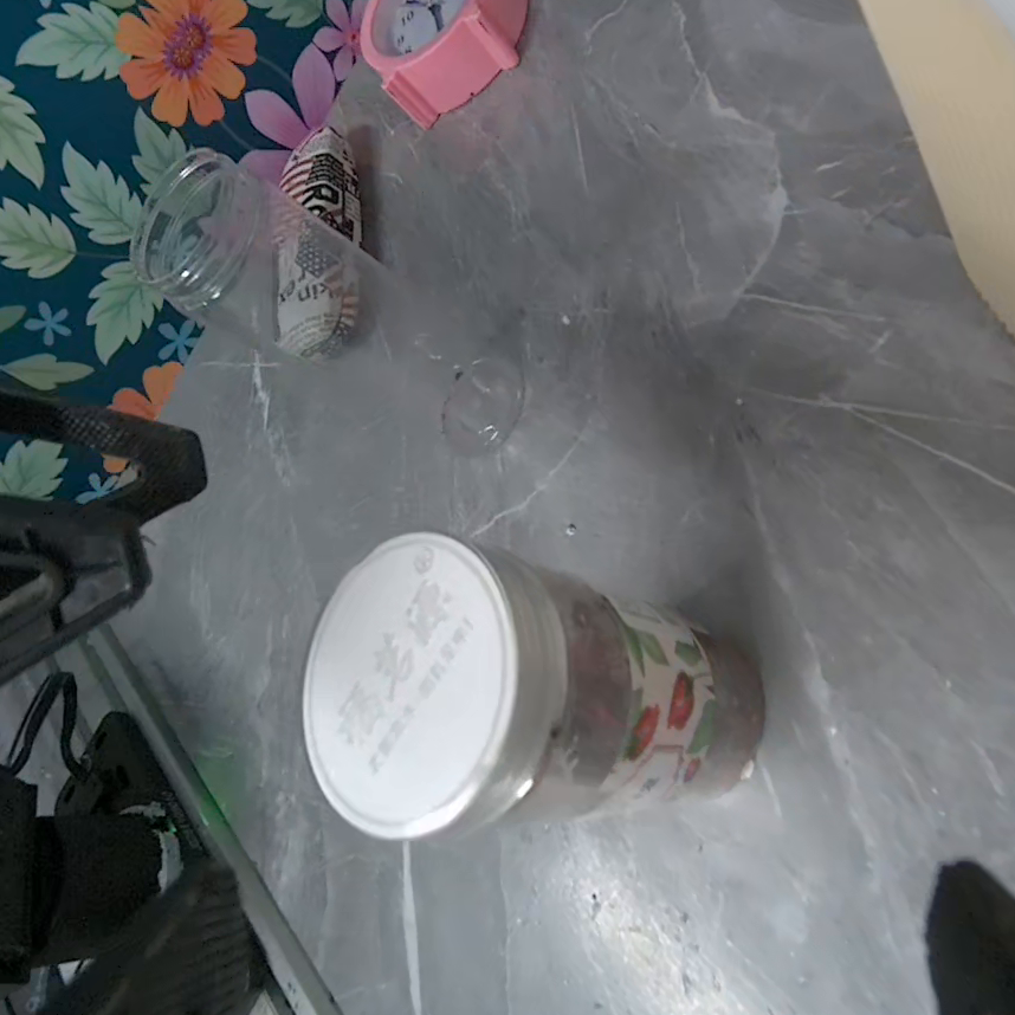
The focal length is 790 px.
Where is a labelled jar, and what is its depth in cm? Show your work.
Position in the image: (503, 691)
Edge pixels: (514, 557), (546, 819)
Span in the image = √((546 - 514)² + (819 - 557)²) = 264 px
Actual span ≈ 6.0 cm
Depth = focal length · actual span / span in the image = 790 · 6.0 / 264 = 18.0 cm
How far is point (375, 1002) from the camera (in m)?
0.349
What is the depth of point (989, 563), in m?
0.274
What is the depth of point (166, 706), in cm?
48.5
